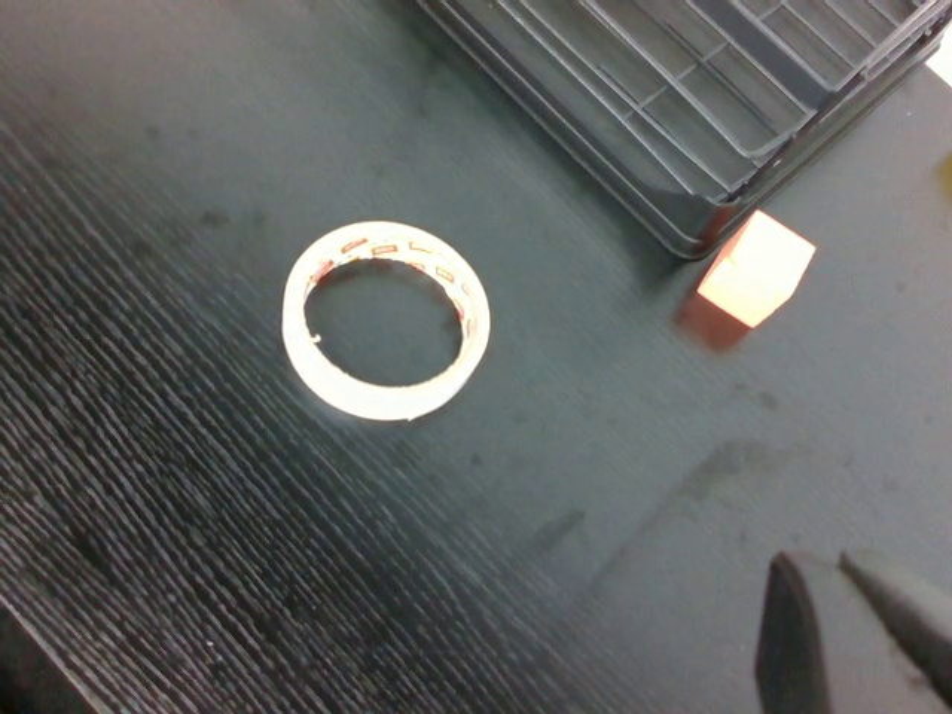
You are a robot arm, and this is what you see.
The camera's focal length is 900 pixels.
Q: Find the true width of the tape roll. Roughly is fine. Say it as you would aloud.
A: Nine centimetres.
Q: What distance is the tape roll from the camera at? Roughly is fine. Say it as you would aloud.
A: Forty-two centimetres.
